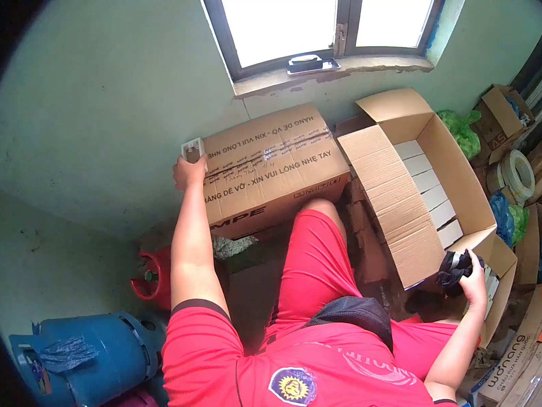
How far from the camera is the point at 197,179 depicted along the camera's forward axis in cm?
52.8

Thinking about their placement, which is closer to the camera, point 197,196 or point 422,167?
point 197,196

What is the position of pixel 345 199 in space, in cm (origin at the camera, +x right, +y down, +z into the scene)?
(28.7, -1.5, 77.5)

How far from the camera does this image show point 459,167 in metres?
0.51

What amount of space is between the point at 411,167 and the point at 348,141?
40.6 cm

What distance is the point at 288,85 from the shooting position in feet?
1.87

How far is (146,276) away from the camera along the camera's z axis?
674mm

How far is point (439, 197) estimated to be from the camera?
2.102 ft

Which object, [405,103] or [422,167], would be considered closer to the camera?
[405,103]

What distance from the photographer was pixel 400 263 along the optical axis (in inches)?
17.59

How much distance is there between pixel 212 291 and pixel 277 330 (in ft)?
0.84

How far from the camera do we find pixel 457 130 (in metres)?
0.74

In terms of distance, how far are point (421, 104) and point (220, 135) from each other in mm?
745

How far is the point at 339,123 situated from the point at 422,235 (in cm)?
54.9

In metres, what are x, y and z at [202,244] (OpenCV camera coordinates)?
(-0.144, 0.083, 0.414)

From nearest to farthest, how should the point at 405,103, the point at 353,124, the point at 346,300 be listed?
the point at 346,300, the point at 405,103, the point at 353,124

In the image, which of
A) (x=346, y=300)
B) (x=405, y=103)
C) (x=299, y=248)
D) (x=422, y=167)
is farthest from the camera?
(x=422, y=167)

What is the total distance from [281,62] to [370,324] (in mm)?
787

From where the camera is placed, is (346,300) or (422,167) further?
(422,167)

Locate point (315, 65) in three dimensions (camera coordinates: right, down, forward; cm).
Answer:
(12.8, -43.7, 54.2)

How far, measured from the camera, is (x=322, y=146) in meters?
0.59

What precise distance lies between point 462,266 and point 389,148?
39.6cm

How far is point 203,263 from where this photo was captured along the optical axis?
1.259 ft
